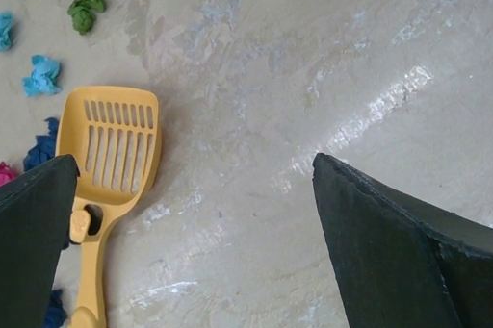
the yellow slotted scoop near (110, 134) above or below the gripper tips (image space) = above
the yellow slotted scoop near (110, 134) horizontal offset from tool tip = left by 3 in
